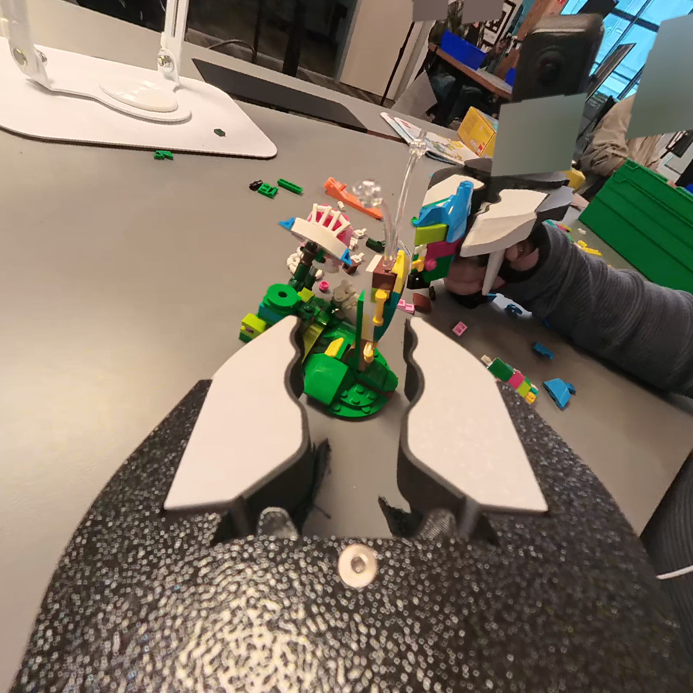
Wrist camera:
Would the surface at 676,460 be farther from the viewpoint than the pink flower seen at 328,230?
Yes
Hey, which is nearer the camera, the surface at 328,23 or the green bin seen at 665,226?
green bin seen at 665,226
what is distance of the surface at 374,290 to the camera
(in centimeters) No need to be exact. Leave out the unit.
14
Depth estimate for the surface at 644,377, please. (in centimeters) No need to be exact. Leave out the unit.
33
